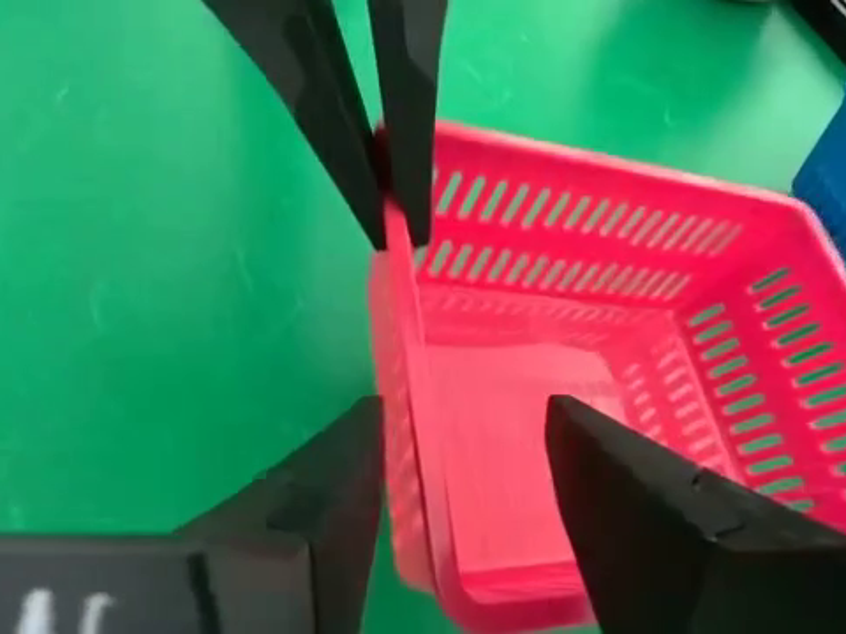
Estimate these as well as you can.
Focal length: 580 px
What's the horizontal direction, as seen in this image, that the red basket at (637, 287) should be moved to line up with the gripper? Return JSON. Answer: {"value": "left"}
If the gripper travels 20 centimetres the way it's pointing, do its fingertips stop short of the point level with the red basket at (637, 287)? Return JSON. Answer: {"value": false}
